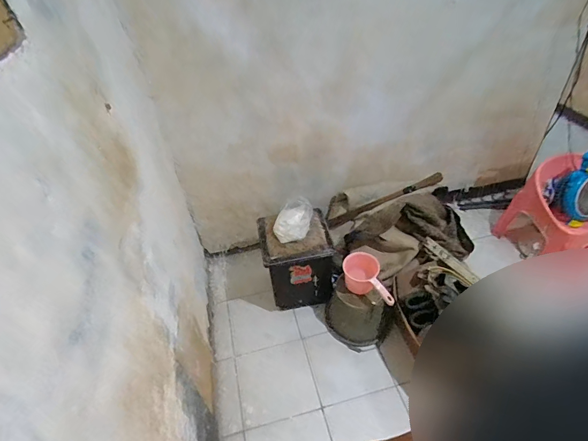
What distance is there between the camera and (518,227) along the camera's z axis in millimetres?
1668

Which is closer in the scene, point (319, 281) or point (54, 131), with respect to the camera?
point (54, 131)

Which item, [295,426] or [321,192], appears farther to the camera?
[321,192]

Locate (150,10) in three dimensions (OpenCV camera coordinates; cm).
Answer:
(-45.6, -66.5, 114.3)

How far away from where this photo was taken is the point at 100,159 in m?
0.727

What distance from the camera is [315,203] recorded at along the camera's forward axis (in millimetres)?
1768

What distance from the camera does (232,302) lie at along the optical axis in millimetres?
1612

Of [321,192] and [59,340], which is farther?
[321,192]

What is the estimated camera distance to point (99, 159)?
72.3 cm

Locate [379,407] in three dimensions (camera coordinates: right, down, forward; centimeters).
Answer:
(31.9, 69.4, 133.7)

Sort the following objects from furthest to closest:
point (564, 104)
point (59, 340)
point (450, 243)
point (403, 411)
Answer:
1. point (564, 104)
2. point (450, 243)
3. point (403, 411)
4. point (59, 340)

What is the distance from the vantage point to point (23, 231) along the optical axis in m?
0.444

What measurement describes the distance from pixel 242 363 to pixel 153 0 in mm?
1330

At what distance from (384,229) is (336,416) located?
0.741 meters

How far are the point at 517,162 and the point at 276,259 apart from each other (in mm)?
1647

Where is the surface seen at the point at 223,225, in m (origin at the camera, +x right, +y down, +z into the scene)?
(-0.343, 0.025, 1.757)

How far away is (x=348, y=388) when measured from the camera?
54.16 inches

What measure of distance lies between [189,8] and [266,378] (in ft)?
4.474

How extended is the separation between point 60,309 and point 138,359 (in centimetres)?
27.4

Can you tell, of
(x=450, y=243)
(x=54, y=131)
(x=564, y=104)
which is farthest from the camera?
(x=564, y=104)

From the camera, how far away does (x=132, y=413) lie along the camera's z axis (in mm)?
637

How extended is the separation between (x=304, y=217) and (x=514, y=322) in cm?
78.1

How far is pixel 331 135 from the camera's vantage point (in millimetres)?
1712
